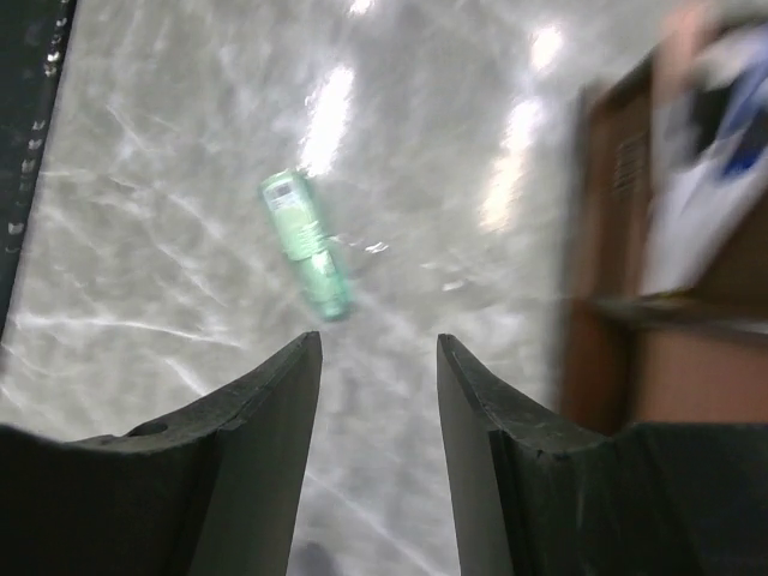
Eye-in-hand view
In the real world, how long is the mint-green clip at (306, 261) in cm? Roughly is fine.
9 centimetres
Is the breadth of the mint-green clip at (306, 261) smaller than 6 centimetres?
Yes
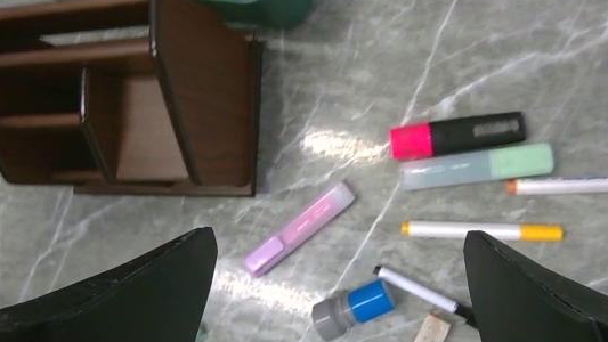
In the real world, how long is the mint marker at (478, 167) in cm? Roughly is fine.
12 centimetres
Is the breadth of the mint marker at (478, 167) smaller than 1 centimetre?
No
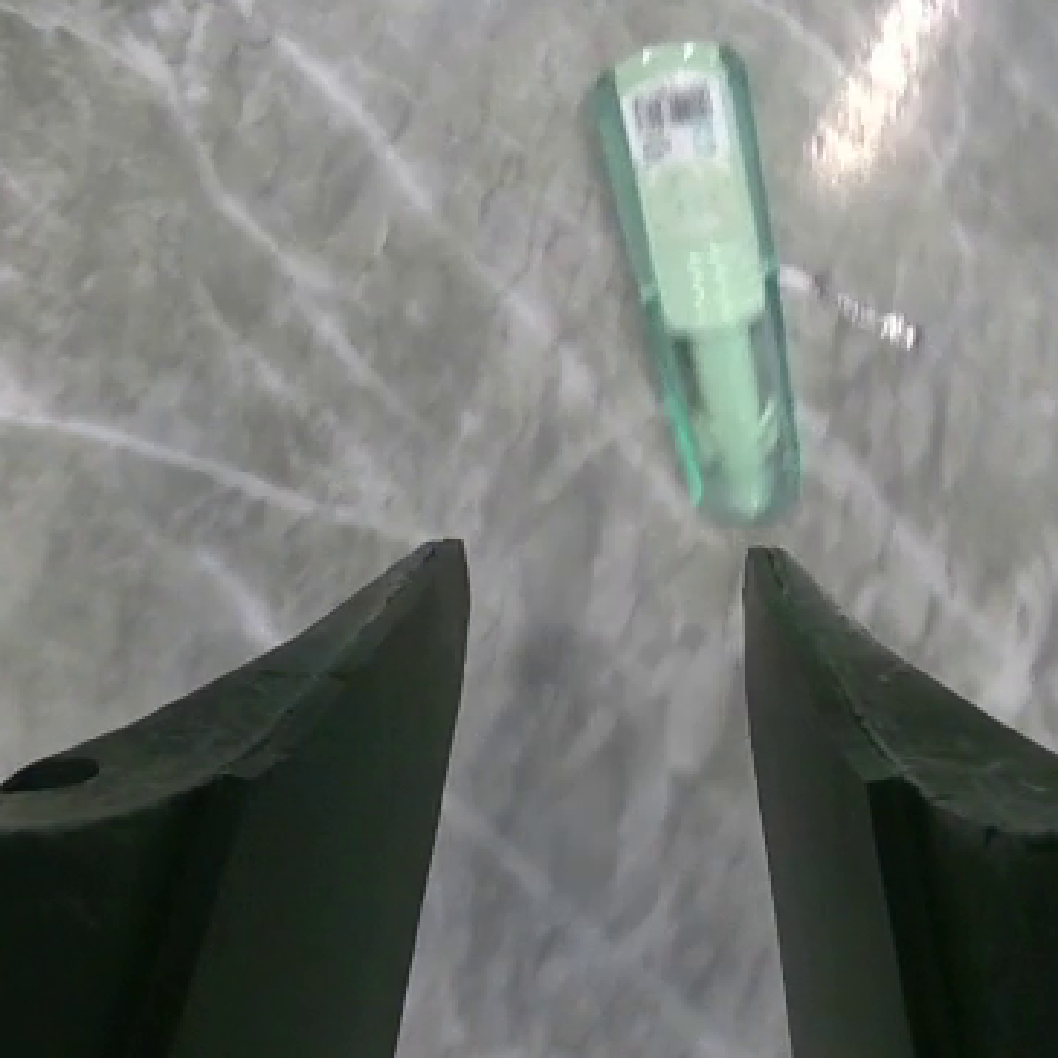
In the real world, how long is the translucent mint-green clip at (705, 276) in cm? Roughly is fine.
9 centimetres
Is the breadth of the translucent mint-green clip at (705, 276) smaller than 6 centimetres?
Yes
